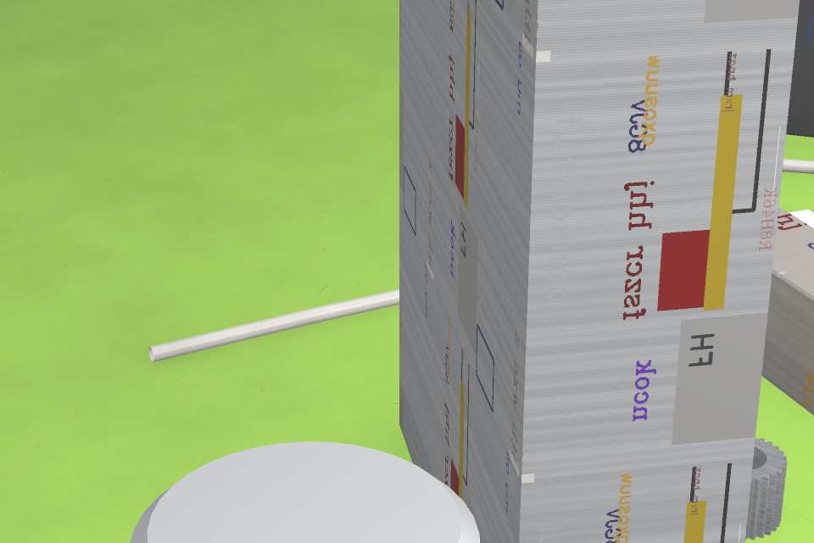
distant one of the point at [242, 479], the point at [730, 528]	The point at [730, 528].
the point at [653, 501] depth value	45.2 centimetres.
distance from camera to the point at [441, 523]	38.3 centimetres.
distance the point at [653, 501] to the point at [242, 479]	11.2 centimetres.
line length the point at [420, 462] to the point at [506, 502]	13.0 centimetres.
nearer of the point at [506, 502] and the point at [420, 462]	The point at [506, 502].
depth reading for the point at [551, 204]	41.0 centimetres.
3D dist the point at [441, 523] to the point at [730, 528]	10.9 centimetres.
